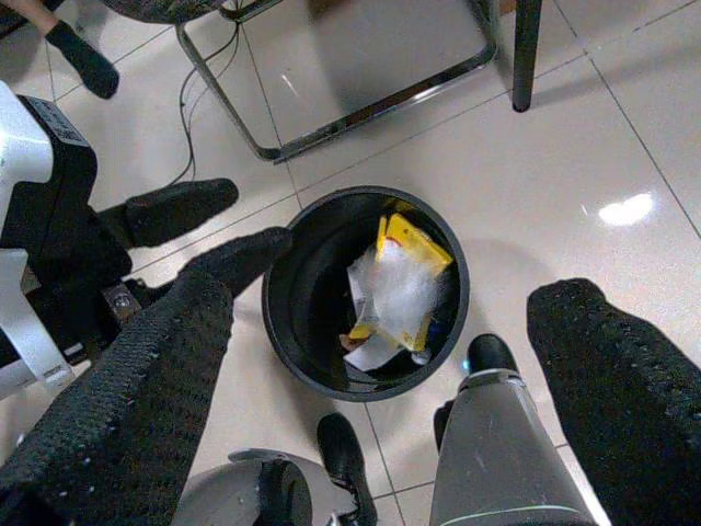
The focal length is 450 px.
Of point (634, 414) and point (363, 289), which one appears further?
point (363, 289)

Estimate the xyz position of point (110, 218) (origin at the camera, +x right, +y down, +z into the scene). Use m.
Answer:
(-0.112, -0.019, 0.205)

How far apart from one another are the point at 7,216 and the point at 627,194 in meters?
0.762

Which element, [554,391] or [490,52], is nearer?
[554,391]

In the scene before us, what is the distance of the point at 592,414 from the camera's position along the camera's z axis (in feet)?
0.265

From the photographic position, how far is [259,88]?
919 mm

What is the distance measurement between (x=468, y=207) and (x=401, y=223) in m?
0.216

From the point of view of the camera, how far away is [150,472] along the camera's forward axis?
66 millimetres

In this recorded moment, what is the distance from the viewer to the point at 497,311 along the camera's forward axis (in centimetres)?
69.5

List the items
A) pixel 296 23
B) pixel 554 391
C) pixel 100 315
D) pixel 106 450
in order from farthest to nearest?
pixel 296 23 → pixel 100 315 → pixel 554 391 → pixel 106 450

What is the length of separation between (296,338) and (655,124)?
2.086 feet

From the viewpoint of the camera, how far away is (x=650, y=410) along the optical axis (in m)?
0.064

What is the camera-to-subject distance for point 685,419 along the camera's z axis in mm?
59

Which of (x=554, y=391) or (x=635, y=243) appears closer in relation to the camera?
(x=554, y=391)

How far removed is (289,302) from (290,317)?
20 millimetres

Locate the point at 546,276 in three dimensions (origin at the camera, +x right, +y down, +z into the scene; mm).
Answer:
(305, 28, 684)

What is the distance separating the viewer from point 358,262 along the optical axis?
0.708 metres

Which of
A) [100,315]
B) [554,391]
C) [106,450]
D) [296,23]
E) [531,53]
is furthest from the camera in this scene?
[296,23]

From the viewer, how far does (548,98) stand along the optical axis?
0.734m

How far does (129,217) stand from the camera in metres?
0.213

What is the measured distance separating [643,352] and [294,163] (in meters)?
0.836

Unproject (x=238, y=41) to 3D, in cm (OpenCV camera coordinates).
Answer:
(-24.2, -47.2, 95.7)

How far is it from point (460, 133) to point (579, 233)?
0.259 meters
